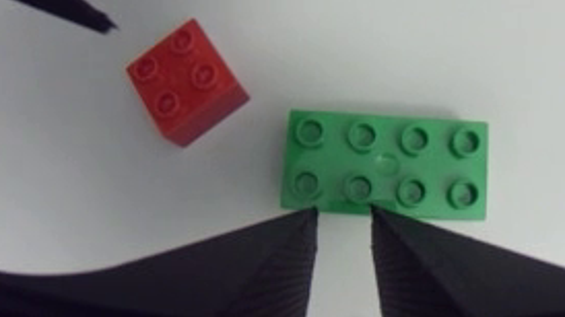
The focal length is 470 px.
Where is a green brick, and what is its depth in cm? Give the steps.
Position in the image: (403, 163)
Edges: (285, 159), (485, 172)
Size in pixels = √((485 − 285)² + (172 − 159)²) = 200 px
True size ≈ 6.2 cm
Depth = focal length × true size / size in pixels = 470 × 6.2 / 200 = 14.6 cm
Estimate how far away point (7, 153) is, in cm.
16.4
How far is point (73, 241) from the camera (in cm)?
15.4
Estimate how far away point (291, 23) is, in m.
0.177
